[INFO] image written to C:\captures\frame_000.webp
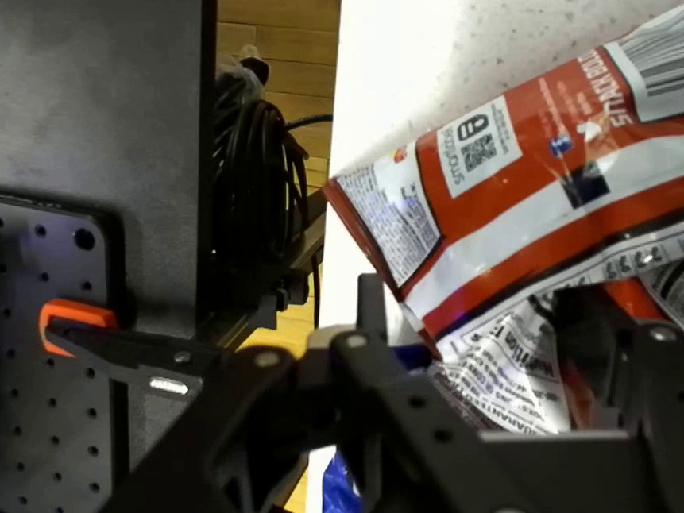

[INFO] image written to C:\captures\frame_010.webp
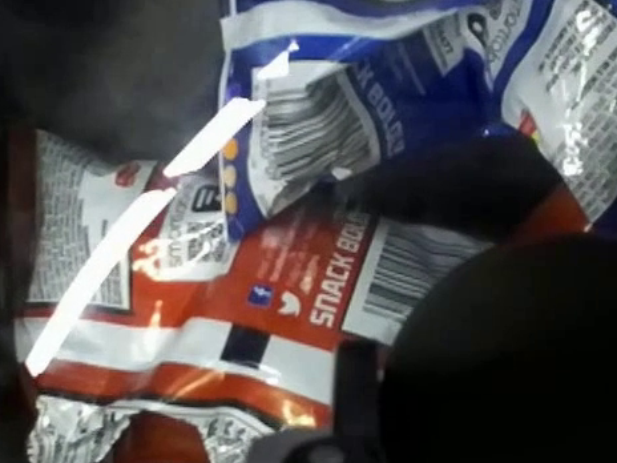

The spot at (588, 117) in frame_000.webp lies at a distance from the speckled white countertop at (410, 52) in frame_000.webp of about 7.3cm.
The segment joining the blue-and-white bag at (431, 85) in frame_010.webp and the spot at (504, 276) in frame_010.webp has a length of 7.7cm.
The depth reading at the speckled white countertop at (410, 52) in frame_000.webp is 20.5cm.
